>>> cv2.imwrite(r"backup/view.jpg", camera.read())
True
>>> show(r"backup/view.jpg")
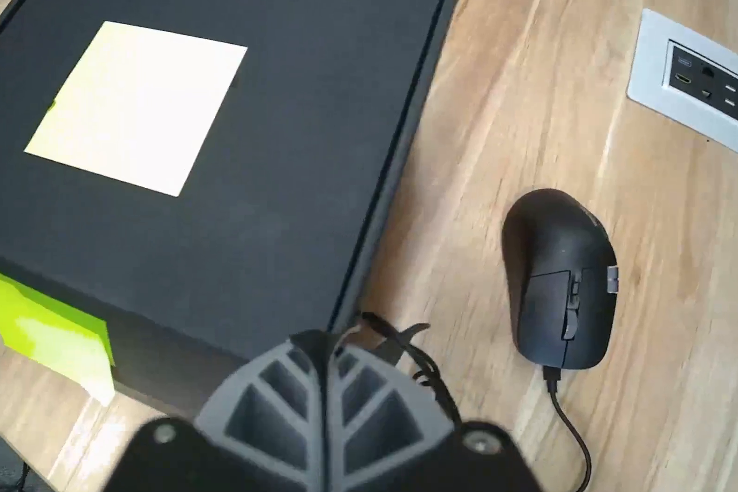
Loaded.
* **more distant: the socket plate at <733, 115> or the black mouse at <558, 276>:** the socket plate
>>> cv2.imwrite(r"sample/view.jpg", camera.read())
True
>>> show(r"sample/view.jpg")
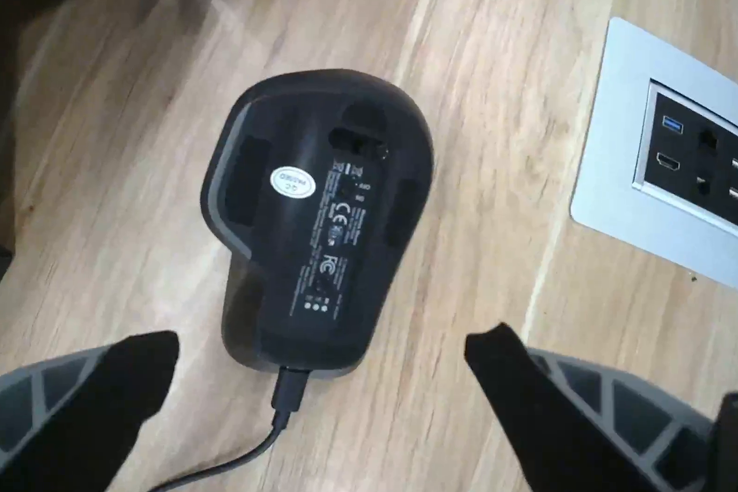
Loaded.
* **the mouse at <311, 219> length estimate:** 11.5 cm
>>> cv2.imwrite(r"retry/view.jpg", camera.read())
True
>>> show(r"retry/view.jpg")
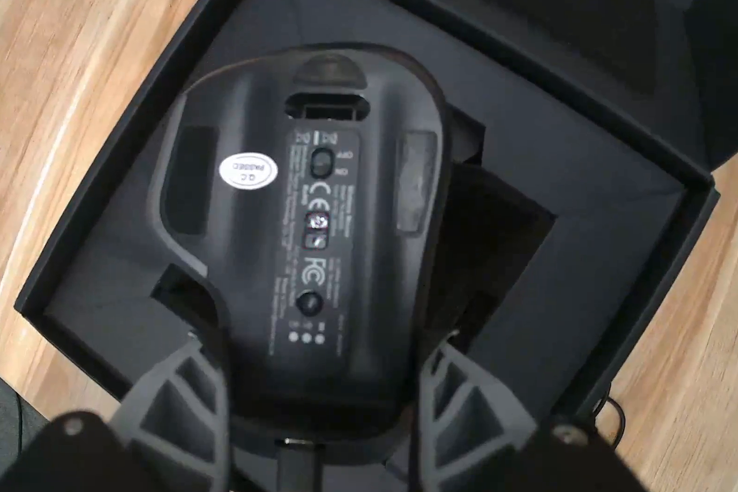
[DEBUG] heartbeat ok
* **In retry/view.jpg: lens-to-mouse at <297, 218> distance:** 11.1 cm
